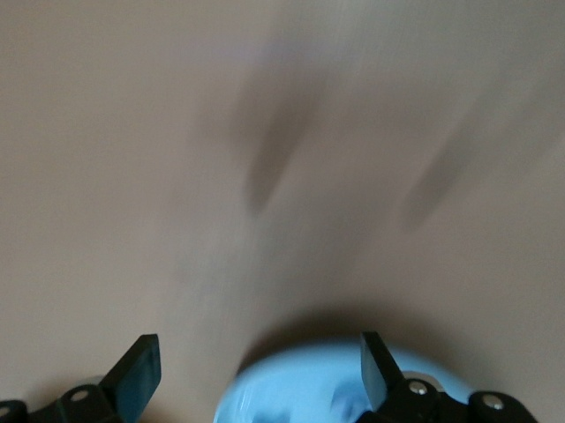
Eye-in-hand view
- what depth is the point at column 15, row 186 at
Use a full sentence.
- From the lens, the point at column 15, row 186 is about 229 mm away.
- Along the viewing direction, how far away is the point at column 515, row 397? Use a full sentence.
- The range from the camera to the point at column 515, row 397 is 235 mm.
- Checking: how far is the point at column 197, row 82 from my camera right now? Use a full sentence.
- The distance between the lens and the point at column 197, row 82 is 182 mm.
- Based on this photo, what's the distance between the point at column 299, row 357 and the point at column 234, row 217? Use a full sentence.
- Going straight from the point at column 299, row 357 to the point at column 234, row 217 covers 111 mm.
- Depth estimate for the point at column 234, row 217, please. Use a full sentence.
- The depth of the point at column 234, row 217 is 212 mm.
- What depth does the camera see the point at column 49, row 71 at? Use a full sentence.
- The point at column 49, row 71 is at a depth of 192 mm.
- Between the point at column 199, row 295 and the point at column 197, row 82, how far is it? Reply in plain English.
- Straight-line distance, the point at column 197, row 82 to the point at column 199, row 295: 143 mm.
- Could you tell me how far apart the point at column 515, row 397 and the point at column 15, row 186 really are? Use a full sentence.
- The vector from the point at column 515, row 397 to the point at column 15, row 186 has a length of 372 mm.
